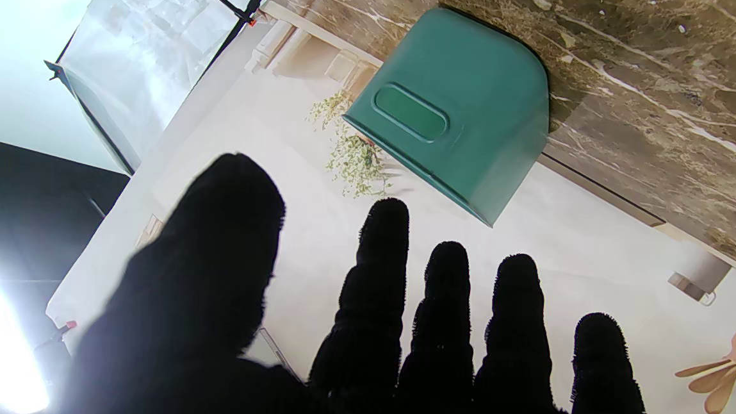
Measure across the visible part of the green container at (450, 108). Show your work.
Actual span ≈ 14.6 cm
Opposite edges: (415, 173), (512, 39)
Span in pixels = sqrt((512 - 415)^2 + (173 - 39)^2) = 165 px
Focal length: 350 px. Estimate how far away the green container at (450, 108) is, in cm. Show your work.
Distance = focal length * actual span / span in pixels = 350 * 14.6 / 165 = 31.0 cm
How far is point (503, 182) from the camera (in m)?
0.391
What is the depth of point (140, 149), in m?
1.955
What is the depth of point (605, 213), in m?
0.578
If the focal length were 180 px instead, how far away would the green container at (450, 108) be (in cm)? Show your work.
Distance = focal length * actual span / span in pixels = 180 * 14.6 / 165 = 15.9 cm
